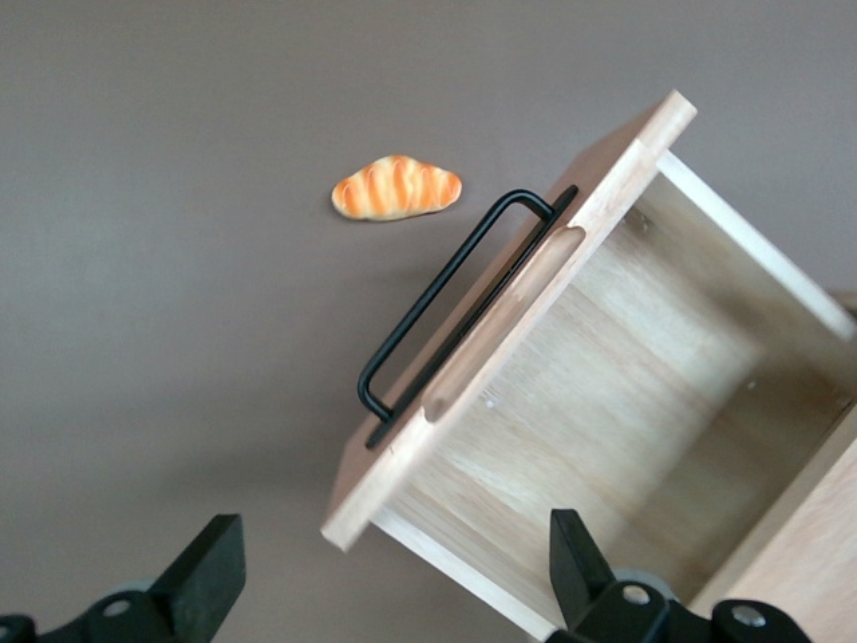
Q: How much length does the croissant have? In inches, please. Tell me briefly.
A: About 5.1 in, I think.
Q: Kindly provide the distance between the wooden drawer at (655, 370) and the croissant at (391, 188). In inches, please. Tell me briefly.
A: That's roughly 11.9 in.
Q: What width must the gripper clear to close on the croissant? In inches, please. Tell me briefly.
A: My estimate is 2.5 in.
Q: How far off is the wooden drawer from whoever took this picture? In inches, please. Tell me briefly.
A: Close to 15.9 in.
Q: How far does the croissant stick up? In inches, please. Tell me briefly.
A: Its top is 1.4 in up.
